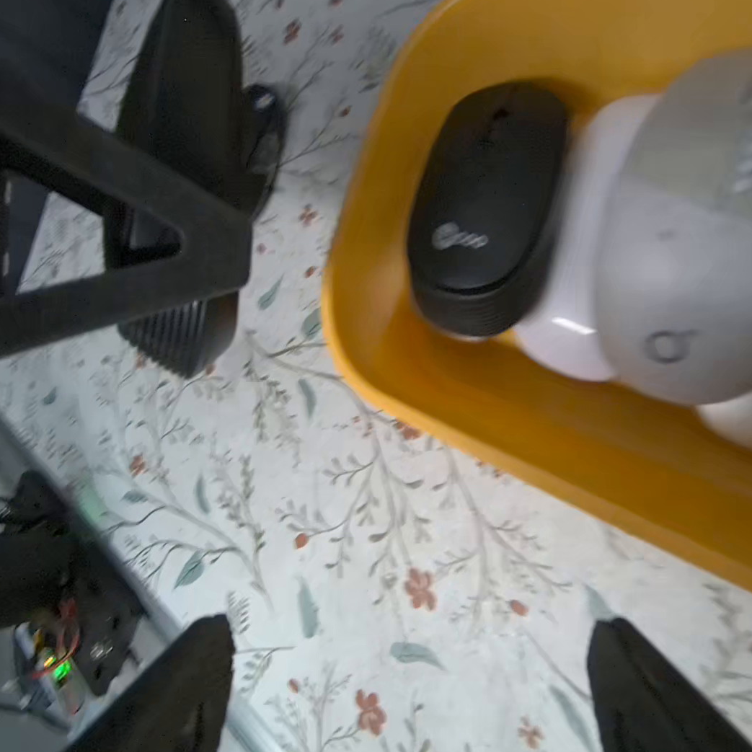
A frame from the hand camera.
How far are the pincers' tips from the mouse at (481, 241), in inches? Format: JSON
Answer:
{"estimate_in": 5.2}
